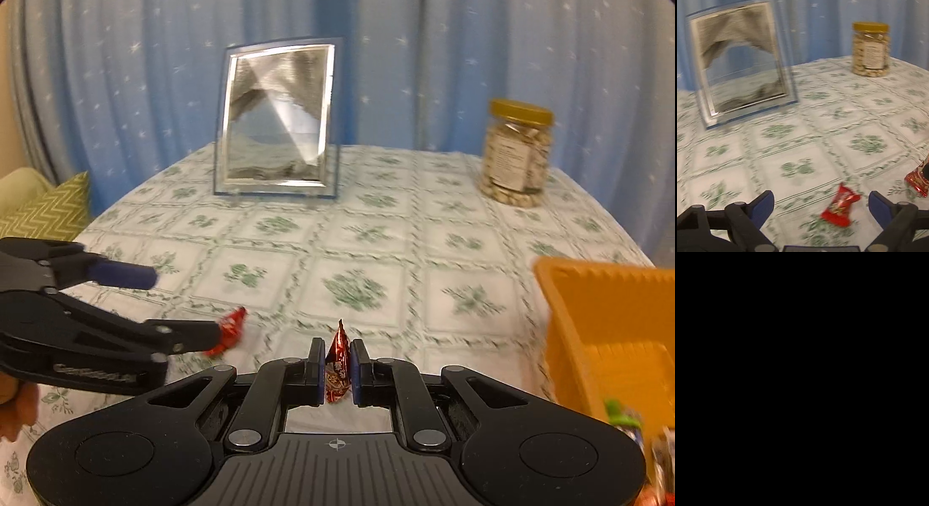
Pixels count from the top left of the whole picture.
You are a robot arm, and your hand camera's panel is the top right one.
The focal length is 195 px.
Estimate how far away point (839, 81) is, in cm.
43.2
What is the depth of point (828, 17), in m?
0.603
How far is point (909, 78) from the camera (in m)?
0.443
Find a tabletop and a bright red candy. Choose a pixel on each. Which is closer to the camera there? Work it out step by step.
Tabletop: at (800, 143), depth ≈ 26.3 cm
Bright red candy: at (840, 209), depth ≈ 17.1 cm
Depths: 17.1 < 26.3
Closer to the camera: bright red candy
